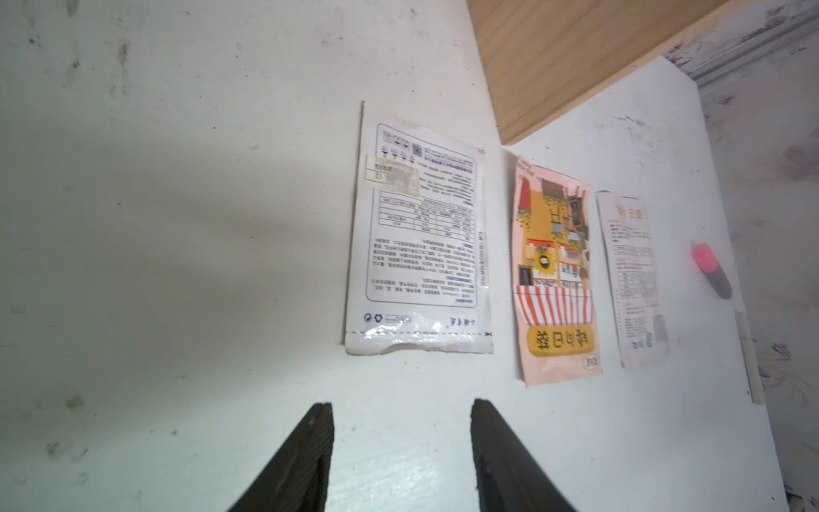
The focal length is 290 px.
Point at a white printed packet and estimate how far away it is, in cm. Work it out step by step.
Position in the image: (419, 280)
Opposite edges: (414, 124), (418, 348)
Span in pixels = √((418 − 414)² + (348 − 124)²) = 224 px
Physical span ≈ 14.4 cm
Distance = focal length × physical span ÷ span in pixels = 290 × 14.4 ÷ 224 = 18.6 cm
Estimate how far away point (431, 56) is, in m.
0.224
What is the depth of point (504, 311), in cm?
22.2
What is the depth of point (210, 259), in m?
0.136
